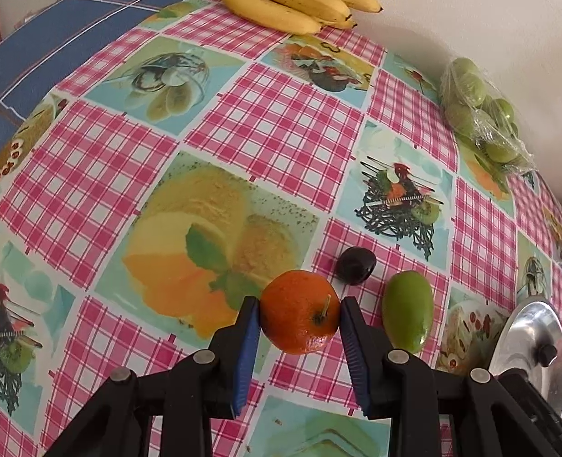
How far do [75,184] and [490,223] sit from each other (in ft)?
1.31

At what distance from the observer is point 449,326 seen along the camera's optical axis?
19.3cm

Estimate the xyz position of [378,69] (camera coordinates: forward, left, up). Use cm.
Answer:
(30.7, -12.3, 20.9)

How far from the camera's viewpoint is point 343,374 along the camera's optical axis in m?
0.16

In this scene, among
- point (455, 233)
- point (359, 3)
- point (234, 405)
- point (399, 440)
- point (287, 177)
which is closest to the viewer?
point (399, 440)

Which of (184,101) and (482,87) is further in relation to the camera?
(482,87)

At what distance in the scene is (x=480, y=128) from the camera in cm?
26.4

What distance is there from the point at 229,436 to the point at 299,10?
411 mm

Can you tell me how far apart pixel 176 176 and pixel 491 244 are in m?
0.31

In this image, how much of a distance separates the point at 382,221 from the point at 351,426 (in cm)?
15.5

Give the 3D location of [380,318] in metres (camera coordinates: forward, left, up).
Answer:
(0.182, -0.070, -0.063)

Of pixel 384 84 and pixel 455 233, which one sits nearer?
pixel 455 233

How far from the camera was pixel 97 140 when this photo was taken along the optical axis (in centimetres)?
17.7

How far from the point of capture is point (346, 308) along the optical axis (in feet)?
0.35

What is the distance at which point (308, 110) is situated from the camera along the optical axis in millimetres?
236

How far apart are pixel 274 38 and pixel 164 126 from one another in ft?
0.61

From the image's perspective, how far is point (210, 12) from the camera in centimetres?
27.6

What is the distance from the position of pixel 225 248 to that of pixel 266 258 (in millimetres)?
27

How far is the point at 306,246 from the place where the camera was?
0.618ft

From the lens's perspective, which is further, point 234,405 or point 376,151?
point 376,151

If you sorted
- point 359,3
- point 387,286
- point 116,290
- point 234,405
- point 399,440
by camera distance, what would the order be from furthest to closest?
point 359,3, point 387,286, point 116,290, point 234,405, point 399,440

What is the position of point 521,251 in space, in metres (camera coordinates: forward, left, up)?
(0.256, -0.302, -0.027)

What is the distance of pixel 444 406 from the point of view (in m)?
0.06
